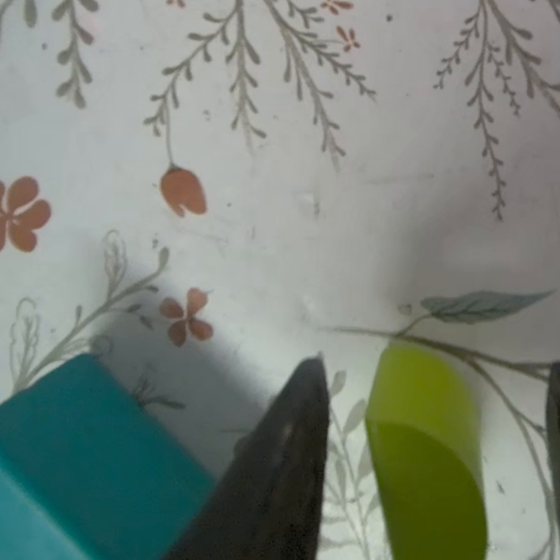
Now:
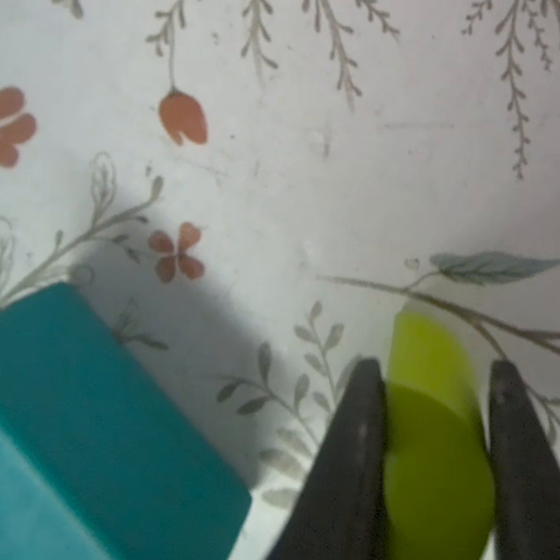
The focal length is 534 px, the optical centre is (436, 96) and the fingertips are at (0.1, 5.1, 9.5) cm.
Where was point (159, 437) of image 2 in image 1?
[181, 493]
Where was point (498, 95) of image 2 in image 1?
[473, 143]
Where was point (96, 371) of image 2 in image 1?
[118, 435]
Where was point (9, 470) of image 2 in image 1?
[44, 538]
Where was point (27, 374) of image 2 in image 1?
[55, 446]
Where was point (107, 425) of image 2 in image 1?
[132, 486]
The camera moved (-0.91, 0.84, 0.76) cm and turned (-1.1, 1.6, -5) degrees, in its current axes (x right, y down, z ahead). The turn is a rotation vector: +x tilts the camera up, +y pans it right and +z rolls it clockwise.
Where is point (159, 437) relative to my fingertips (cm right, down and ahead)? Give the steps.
Same point in image 1: (181, 493)
Lens distortion: small
Without the rotation = (181, 493) rotated by (1.1, -1.6, 5) degrees = (133, 459)
Disparity in x = 133 - 159 = -26 px
Pixels from centre = 133 - 436 = -303 px
Depth = (focal length * move right - pixels from centre * move ahead) / disparity = (534 * (-0.91) - (-303) * 0.76) / (-26) = (-485.94 - (-230.28)) / (-26) = -255.66 / (-26) = 9.8 cm
Right of the camera ~ -5.1 cm
Down from the camera ~ 5.9 cm
From the fingertips = (right, down, depth) - fingertips = (-5.1, 5.9, 9.8) - (0.1, 5.1, 9.5) = (-5.2, 0.8, 0.3) cm
Between the fingers? no
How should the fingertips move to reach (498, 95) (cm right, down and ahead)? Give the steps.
Same point in image 1: (473, 143)
Lens distortion: small
Without the rotation = (473, 143) rotated by (1.1, -1.6, 5) degrees = (454, 135)
Disparity in x = 454 - 498 = -44 px
Pixels from centre = 454 - 436 = 18 px
Depth = (focal length * move right - pixels from centre * move ahead) / disparity = (534 * (-0.91) - 18 * 0.76) / (-44) = (-485.94 - 13.68) / (-44) = -499.62 / (-44) = 11.4 cm
Right of the camera = (x - centre x) * depth / focal length = (498 - 436) * 11.4 / 534 = 1.3 cm
Down from the camera = (y - centre y) * depth / focal length = (95 - 96) * 11.4 / 534 = 0.0 cm
From the fingertips = (right, down, depth) - fingertips = (1.3, 0.0, 11.4) - (0.1, 5.1, 9.5) = (1.2, -5.1, 1.9) cm
Between the fingers? no
